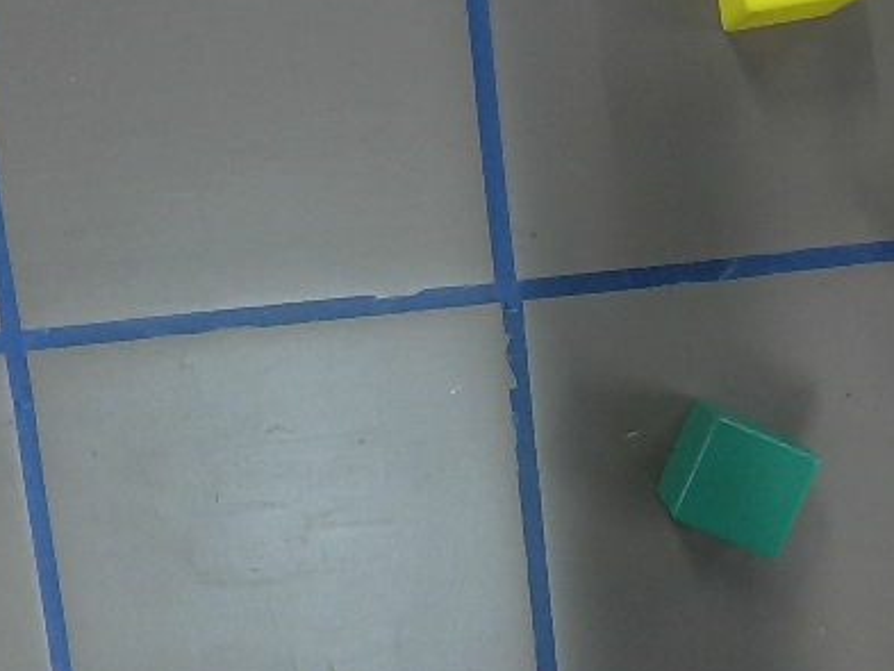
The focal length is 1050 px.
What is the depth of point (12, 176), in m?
0.499
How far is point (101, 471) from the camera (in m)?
0.515
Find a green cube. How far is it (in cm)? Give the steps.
Pixel: (735, 481)
Edge pixels: (672, 453), (798, 509)
Apparent span = sqrt((798 - 672)**2 + (509 - 453)**2) = 138 px
Physical span ~ 5.9 cm
Depth = focal length * physical span / apparent span = 1050 * 5.9 / 138 = 44.9 cm
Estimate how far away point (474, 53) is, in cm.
48.5
